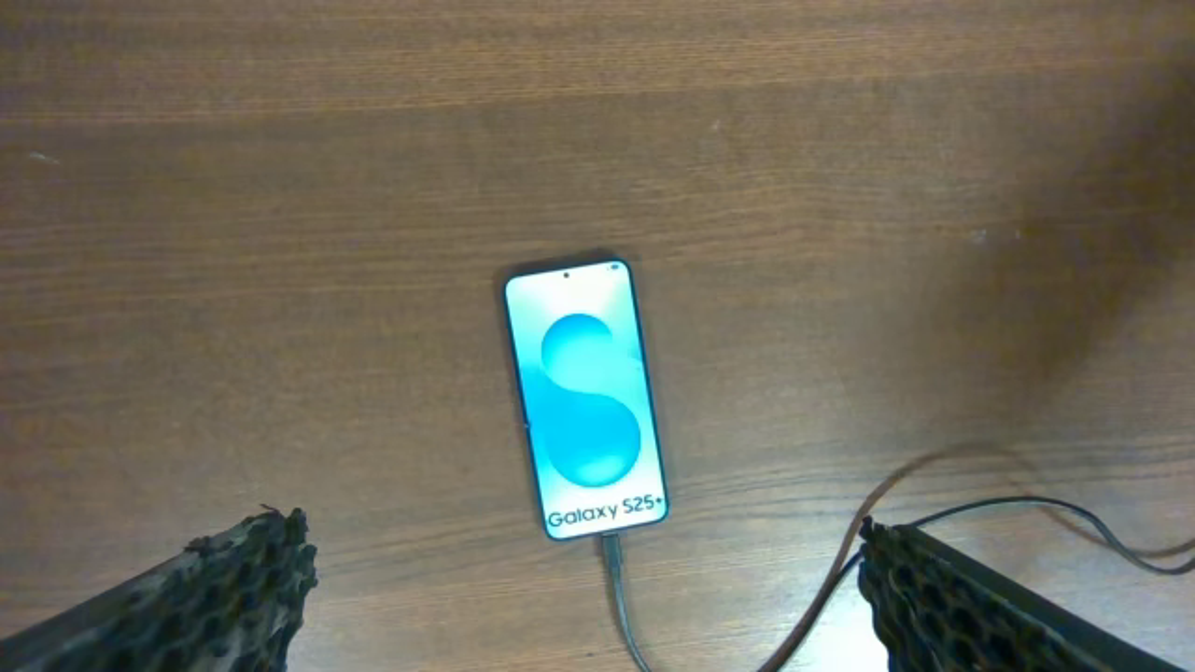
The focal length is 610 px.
Q: Whats the length of the phone
A rough figure will do. Use a full sentence.
A: The longest measurement of the phone is around 158 millimetres.
Q: Please report the distance between the lens and the phone. A rough figure will do. Use a full sentence.
A: The phone has a depth from the camera of 352 millimetres.
Q: Does the phone fit in 100 millimetres of space side to side?
A: yes
